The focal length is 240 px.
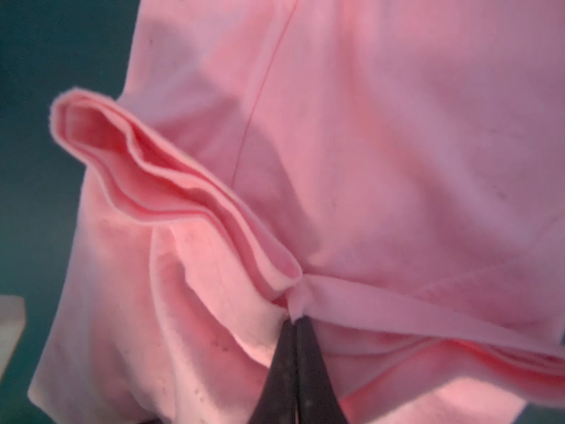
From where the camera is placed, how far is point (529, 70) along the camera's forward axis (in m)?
0.077

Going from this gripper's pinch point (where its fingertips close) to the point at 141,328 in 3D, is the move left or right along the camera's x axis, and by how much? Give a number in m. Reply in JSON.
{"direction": "left", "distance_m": 0.075}

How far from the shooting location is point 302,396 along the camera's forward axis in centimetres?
6.2

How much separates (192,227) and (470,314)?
118 millimetres

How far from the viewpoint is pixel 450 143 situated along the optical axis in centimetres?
8.3

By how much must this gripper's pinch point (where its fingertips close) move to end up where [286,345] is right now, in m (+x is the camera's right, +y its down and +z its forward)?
(0.000, -0.006, -0.018)

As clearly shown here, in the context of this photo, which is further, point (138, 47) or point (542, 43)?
point (138, 47)

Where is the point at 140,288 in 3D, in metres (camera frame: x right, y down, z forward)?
(-0.072, 0.036, 0.125)

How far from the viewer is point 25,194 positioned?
15.5 cm

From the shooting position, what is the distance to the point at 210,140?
0.101m

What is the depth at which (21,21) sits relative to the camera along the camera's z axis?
5.28 inches

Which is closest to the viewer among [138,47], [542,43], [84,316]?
[542,43]

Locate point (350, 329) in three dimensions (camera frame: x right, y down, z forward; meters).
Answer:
(0.028, 0.045, 0.099)

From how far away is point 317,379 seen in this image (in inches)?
2.61

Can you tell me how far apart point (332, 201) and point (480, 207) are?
0.173 ft

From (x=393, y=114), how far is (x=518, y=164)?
0.047m

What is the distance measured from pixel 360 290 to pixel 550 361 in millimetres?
71

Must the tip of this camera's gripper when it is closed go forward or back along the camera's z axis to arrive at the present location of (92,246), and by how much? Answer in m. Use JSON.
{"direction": "forward", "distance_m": 0.024}

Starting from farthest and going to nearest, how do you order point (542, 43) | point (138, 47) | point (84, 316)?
point (84, 316) → point (138, 47) → point (542, 43)

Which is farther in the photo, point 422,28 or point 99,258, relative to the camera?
point 99,258

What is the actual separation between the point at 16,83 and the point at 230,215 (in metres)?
0.160

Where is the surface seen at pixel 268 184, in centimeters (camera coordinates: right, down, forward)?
(-0.6, -1.1, 10.1)

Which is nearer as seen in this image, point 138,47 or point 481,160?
point 481,160

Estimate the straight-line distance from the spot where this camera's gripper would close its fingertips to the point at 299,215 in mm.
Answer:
46

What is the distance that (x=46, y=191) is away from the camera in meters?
0.150

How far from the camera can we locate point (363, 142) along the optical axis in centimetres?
9.2

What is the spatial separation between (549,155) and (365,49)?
0.073 meters
